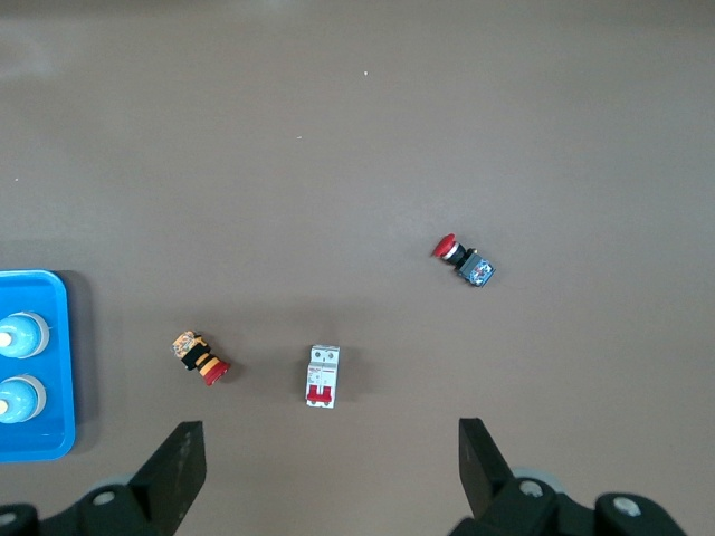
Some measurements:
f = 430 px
Measured in 3D, the distance from pixel (246, 39) to pixel (644, 267) is 642 mm.
The camera sees pixel (423, 324) at a depth of 608 mm.
The camera is separated from pixel (174, 402) by 615 mm.
In camera coordinates, pixel (246, 39) has a depth of 598 mm.
The distance from the camera to pixel (302, 47) is 598 mm.
In this image, the depth of pixel (368, 273) is roughly 606 mm.
The depth of pixel (549, 390) is 609 mm.
